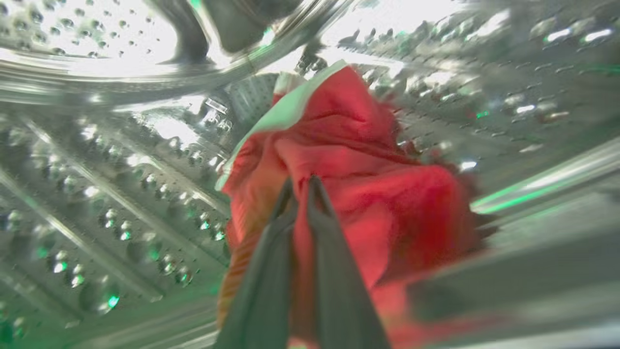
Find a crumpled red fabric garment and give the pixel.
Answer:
(378,194)

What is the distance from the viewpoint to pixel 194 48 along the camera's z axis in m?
0.283

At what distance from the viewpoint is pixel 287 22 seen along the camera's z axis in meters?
0.290

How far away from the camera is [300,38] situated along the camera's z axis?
0.301 m

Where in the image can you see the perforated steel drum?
[97, 184]

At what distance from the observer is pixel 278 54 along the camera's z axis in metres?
0.307

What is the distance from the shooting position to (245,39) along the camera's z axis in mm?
295

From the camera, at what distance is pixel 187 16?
257mm
